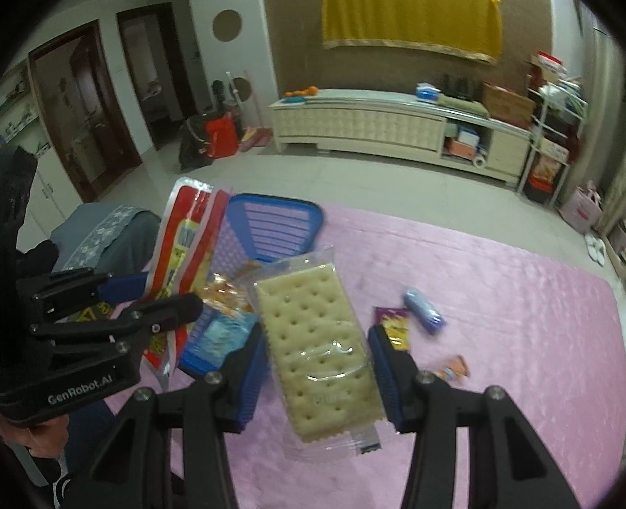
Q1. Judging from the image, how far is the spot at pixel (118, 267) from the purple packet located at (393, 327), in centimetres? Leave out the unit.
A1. 76.0

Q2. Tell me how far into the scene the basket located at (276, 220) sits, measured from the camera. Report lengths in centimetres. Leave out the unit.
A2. 38.4

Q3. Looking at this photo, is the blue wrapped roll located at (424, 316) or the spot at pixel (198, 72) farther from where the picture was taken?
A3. spot at pixel (198, 72)

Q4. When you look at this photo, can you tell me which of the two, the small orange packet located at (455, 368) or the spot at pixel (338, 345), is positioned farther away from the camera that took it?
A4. small orange packet located at (455, 368)

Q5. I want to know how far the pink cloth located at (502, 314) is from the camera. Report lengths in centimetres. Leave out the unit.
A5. 32.0

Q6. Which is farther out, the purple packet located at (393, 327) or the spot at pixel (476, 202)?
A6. spot at pixel (476, 202)

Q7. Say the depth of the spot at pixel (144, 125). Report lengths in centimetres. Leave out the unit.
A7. 212.6

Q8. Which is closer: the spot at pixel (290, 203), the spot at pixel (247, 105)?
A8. spot at pixel (290, 203)

